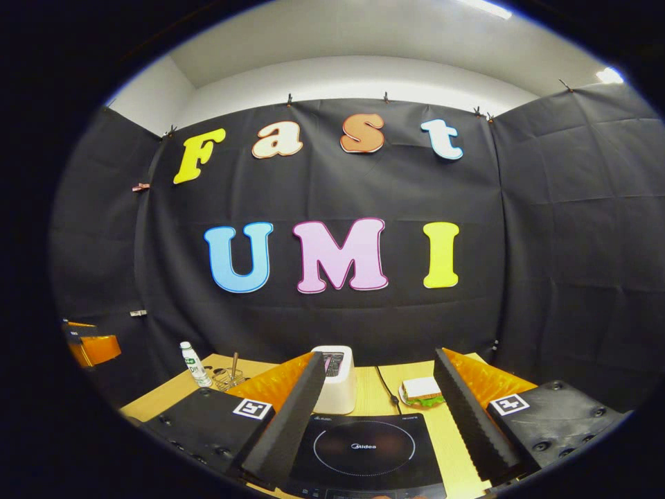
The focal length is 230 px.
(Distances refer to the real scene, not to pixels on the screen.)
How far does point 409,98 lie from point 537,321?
138.6 cm

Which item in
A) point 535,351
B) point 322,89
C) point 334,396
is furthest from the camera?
point 322,89

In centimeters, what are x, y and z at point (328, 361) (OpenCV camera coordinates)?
(-2.4, 35.0, 55.5)

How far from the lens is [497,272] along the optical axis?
82.2 cm

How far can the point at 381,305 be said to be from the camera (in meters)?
0.84

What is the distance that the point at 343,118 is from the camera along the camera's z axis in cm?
85.5

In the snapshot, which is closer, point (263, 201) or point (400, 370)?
point (400, 370)

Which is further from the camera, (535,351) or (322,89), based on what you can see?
(322,89)

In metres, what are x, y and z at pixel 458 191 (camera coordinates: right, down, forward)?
(0.538, -0.295, 0.835)

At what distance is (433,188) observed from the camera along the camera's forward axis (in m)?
0.84

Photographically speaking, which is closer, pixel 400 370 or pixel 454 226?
pixel 400 370

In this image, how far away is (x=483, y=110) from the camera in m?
0.86

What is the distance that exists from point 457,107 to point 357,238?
1.02 metres

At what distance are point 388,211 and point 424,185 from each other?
211mm

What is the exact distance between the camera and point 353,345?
0.85 m

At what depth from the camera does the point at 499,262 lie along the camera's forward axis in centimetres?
82.2

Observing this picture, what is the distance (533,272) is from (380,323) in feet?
2.35

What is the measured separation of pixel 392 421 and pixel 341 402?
0.15 metres

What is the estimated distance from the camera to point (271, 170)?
0.87 m

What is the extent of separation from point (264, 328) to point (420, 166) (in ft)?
3.34

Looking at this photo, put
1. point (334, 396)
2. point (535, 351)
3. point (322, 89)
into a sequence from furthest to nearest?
point (322, 89), point (535, 351), point (334, 396)

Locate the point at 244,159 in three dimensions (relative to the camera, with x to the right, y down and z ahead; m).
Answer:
(-0.415, -0.449, 0.881)

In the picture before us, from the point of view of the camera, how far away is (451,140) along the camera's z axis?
2.747 feet
